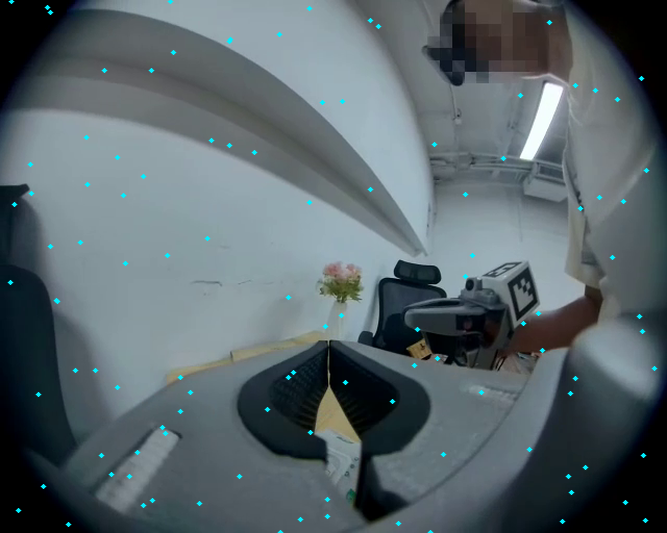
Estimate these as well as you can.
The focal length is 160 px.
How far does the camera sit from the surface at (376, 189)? 75.9 cm
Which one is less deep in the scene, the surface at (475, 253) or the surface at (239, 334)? the surface at (239, 334)
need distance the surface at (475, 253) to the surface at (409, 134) 268.7 cm
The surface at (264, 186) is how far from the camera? 43.0 cm
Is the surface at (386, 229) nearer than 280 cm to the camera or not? yes
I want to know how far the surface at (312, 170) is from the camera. 56.1 cm
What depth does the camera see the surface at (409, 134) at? 110.8 cm
